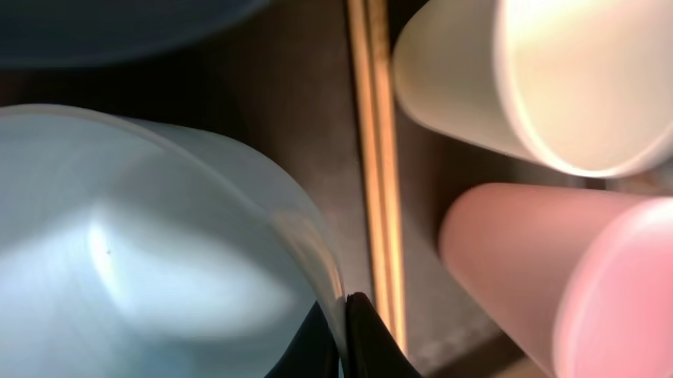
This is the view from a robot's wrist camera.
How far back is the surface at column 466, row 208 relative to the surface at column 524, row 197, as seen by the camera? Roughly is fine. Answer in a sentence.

It's 1 inch deeper.

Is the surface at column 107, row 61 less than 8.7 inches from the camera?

yes

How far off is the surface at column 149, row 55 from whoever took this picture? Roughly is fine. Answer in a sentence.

The surface at column 149, row 55 sits about 5 inches away.

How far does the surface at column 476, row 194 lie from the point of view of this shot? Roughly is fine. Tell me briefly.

7 inches or so.

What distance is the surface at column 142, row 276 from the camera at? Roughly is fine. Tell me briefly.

Maybe 5 inches.

